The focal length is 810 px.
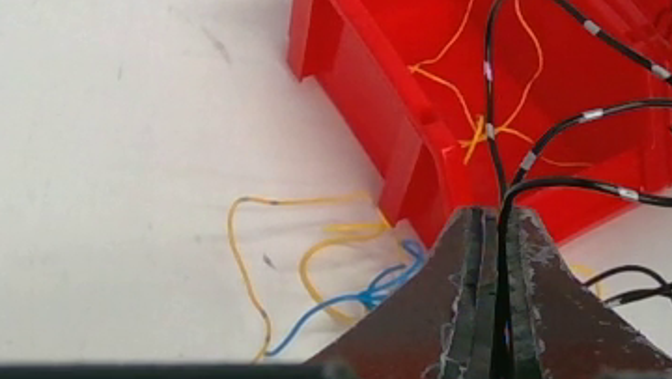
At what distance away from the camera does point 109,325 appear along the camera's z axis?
0.34 m

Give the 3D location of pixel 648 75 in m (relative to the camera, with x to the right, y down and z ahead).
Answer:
(0.141, -0.051, 0.347)

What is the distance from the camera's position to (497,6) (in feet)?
1.35

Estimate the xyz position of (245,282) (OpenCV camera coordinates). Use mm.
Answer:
(-35, 38, 351)

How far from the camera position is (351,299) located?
351mm

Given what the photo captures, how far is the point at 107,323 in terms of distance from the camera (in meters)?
0.34

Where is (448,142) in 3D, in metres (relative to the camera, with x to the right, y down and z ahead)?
(0.044, -0.018, 0.310)

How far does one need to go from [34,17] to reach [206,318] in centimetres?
17.4

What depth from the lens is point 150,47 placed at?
410 mm

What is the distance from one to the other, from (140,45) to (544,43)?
196 millimetres

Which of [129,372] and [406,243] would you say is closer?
[129,372]

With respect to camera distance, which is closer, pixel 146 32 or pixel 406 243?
pixel 406 243

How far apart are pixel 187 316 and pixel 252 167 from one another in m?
0.07

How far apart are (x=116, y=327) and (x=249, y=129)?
4.15 inches

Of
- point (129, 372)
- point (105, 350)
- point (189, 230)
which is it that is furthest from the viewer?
point (189, 230)

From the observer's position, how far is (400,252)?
0.36 meters

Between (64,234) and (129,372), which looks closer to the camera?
(129,372)

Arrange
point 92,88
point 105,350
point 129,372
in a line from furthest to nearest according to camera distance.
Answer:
point 92,88
point 105,350
point 129,372

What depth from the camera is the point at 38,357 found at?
329 mm

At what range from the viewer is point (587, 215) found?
1.170 ft

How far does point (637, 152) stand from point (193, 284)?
0.20 meters

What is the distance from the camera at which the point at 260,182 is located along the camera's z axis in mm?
377

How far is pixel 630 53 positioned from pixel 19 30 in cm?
28.1
